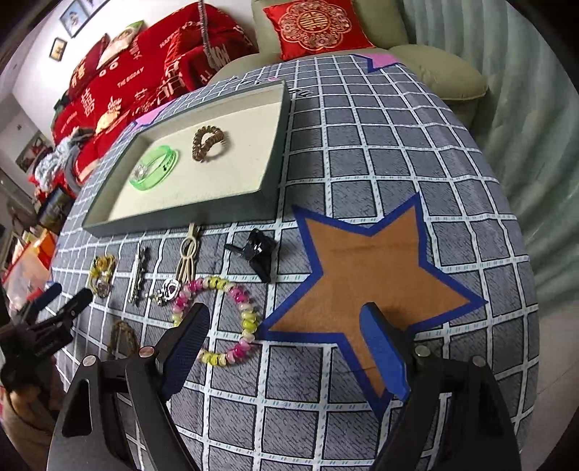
- Range to the point at 406,342?
A: 0.140 metres
B: 0.075 metres
- B
- Between the point at 368,422 and the point at 117,328, which is nearer the lens?
A: the point at 368,422
B: the point at 117,328
- A
- Is the distance from the camera to the point at 375,299 greater than the distance to the point at 364,109?
A: Yes
B: No
- B
- Now determine: the point at 273,386 or the point at 281,208, which is farther from the camera?
A: the point at 281,208
B: the point at 273,386
- A
- Q: distance between the point at 406,342 and the point at 364,109?
A: 0.492 metres
B: 0.138 metres
C: 0.931 metres
D: 0.260 metres
- D
- The point at 281,208 and the point at 368,422: distance?
A: 0.440 metres
B: 0.709 metres
C: 0.169 metres
D: 0.273 metres
- C
